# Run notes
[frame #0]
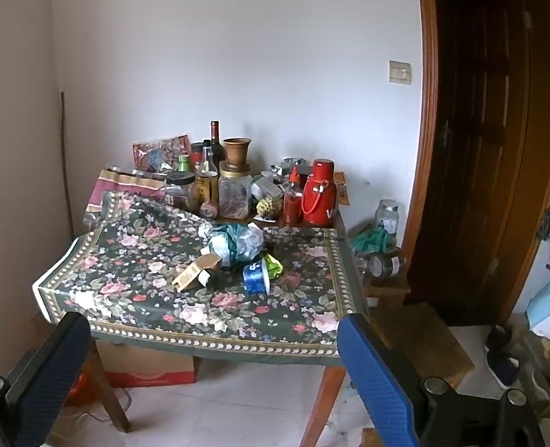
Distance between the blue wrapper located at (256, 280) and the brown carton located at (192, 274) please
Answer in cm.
Taking depth into account, the blue wrapper located at (256, 280) and the brown carton located at (192, 274) are 14.3 centimetres apart.

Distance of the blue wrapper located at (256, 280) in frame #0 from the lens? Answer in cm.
The photo places the blue wrapper located at (256, 280) in frame #0 at a depth of 64.0 centimetres.

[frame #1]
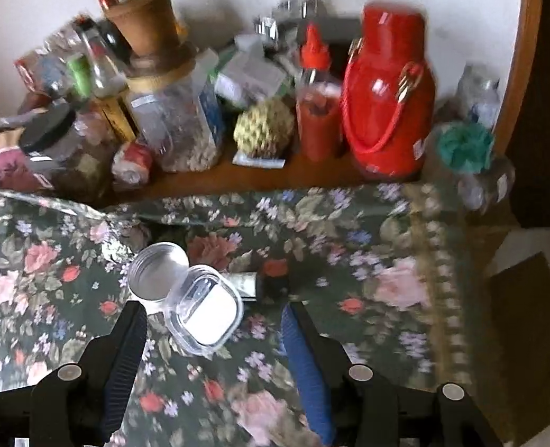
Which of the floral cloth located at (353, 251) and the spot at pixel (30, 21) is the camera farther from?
Between the spot at pixel (30, 21) and the floral cloth located at (353, 251), the one that lies farther from the camera is the spot at pixel (30, 21).

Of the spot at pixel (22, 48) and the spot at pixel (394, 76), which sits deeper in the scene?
Between the spot at pixel (22, 48) and the spot at pixel (394, 76), the more distant from the lens is the spot at pixel (22, 48).

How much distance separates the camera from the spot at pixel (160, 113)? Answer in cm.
The distance from the camera to the spot at pixel (160, 113) is 35.8 centimetres.

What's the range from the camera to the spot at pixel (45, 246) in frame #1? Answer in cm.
The estimated depth of the spot at pixel (45, 246) in frame #1 from the camera is 38.0 centimetres.

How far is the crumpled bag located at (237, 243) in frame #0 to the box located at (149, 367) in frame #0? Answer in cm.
Taking depth into account, the crumpled bag located at (237, 243) in frame #0 and the box located at (149, 367) in frame #0 are 74.4 centimetres apart.

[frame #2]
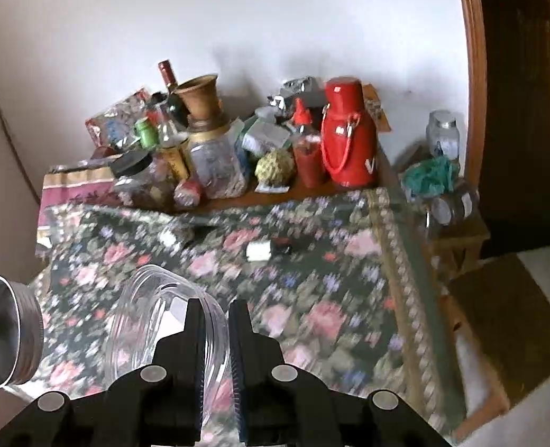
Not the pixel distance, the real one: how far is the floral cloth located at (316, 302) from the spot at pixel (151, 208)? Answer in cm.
The floral cloth located at (316, 302) and the spot at pixel (151, 208) are 39.2 centimetres apart.

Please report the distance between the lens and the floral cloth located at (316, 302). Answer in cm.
From where the picture was taken, the floral cloth located at (316, 302) is about 42.6 centimetres away.

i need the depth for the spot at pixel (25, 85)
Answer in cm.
In camera coordinates, the spot at pixel (25, 85) has a depth of 76.5 centimetres.

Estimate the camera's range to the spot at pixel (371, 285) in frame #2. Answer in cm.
The spot at pixel (371, 285) in frame #2 is at a depth of 42.9 centimetres.

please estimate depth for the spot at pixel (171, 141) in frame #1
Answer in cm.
The spot at pixel (171, 141) in frame #1 sits 40.0 centimetres from the camera.

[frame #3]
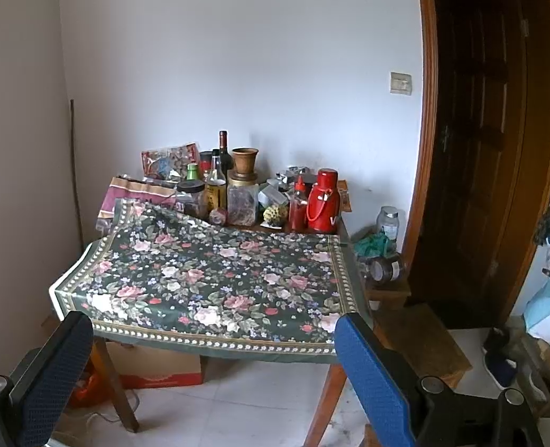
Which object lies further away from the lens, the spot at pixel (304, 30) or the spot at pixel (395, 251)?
Out of the spot at pixel (304, 30) and the spot at pixel (395, 251), the one further from the camera is the spot at pixel (395, 251).

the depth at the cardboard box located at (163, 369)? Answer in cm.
The distance between the lens and the cardboard box located at (163, 369) is 116.1 centimetres.

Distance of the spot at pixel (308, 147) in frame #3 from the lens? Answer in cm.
The spot at pixel (308, 147) in frame #3 sits 126.4 centimetres from the camera.

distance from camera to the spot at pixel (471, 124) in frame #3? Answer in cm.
Measured from the camera, the spot at pixel (471, 124) in frame #3 is 176.9 centimetres away.

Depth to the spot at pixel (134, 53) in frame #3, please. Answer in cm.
Looking through the camera, the spot at pixel (134, 53) in frame #3 is about 112.0 centimetres away.

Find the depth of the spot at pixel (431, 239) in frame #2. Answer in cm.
The depth of the spot at pixel (431, 239) in frame #2 is 82.1 centimetres.

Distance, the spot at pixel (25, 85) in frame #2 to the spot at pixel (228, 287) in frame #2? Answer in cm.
Between the spot at pixel (25, 85) in frame #2 and the spot at pixel (228, 287) in frame #2, the distance is 96.1 centimetres.

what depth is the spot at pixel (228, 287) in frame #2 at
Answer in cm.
The depth of the spot at pixel (228, 287) in frame #2 is 47.8 centimetres.

